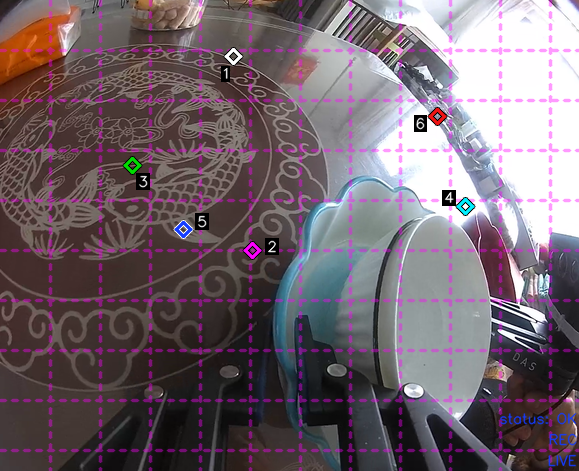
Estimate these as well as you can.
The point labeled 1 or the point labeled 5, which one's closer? The point labeled 5.
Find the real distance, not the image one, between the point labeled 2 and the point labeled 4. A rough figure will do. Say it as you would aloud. Forty-three centimetres.
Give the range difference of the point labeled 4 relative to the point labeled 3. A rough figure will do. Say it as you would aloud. Twenty-five centimetres.
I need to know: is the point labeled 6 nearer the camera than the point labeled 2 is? No.
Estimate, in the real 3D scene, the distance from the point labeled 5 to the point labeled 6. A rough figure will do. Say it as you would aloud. Eighty-four centimetres.
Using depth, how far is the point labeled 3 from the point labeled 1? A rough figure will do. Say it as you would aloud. Twenty centimetres.
